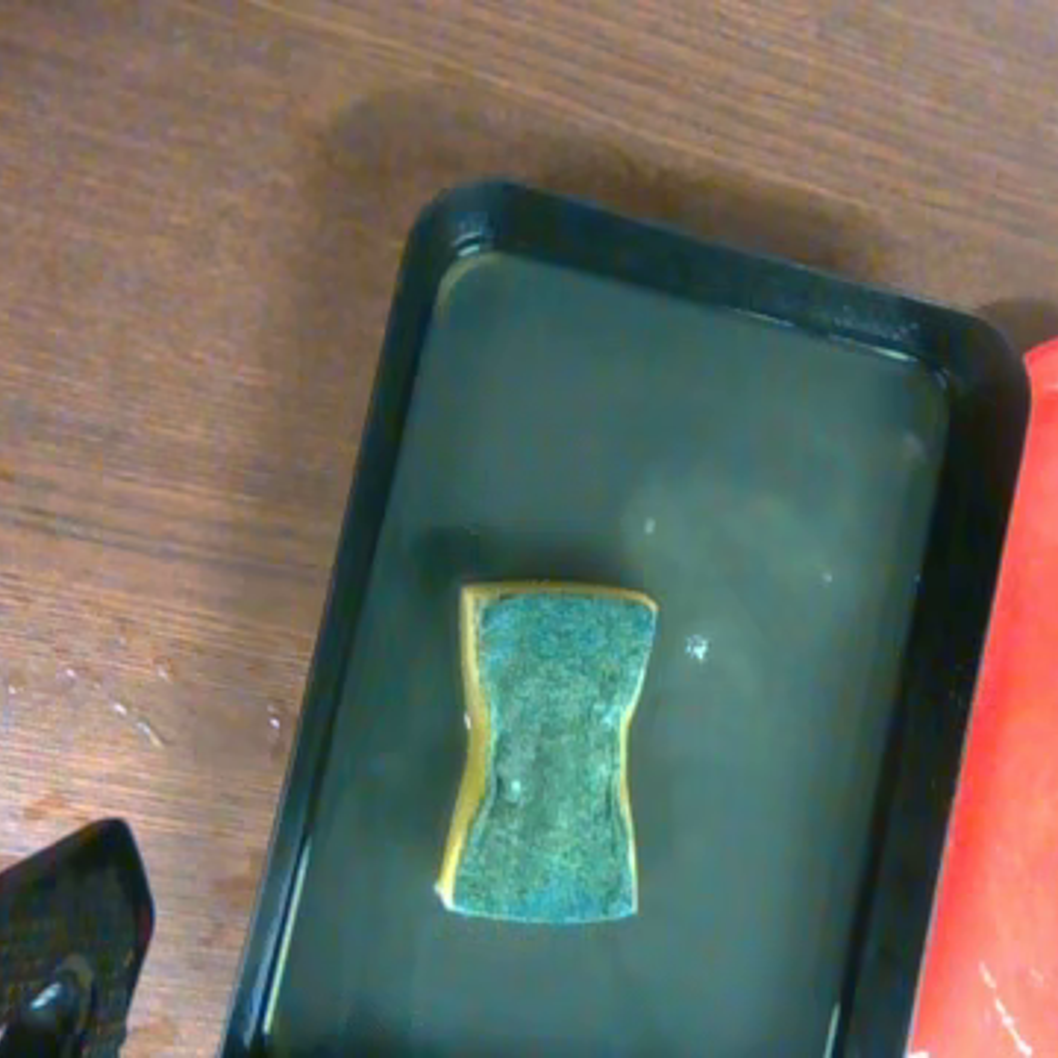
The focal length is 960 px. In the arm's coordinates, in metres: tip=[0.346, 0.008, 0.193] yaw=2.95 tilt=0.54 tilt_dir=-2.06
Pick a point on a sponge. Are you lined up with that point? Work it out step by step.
Sponge: at (556, 636)
Where the gripper would land: (509, 689)
Gap right in the picture ≈ 0.012 m
Gap up in the picture ≈ 0.015 m
Picture right, in the arm's axes = (cos(yaw), sin(yaw)) = (cos(2.95), sin(2.95)) = (-0.982, 0.190)
Picture up, in the arm's axes = (-sin(yaw), cos(yaw)) = (-0.190, -0.982)
Move = gap right × picture right + gap up × picture up = 0.012 × (-0.982, 0.190) + 0.015 × (-0.190, -0.982) = (-0.015, -0.012) m
New position = tip + move = (0.346, 0.008) + (-0.015, -0.012) = (0.331, -0.004) m
Length of the move = √((-0.015)² + (-0.012)²) = 0.019 m
Lined up (within 0.02 m)? 0.019 < 0.02, so yes
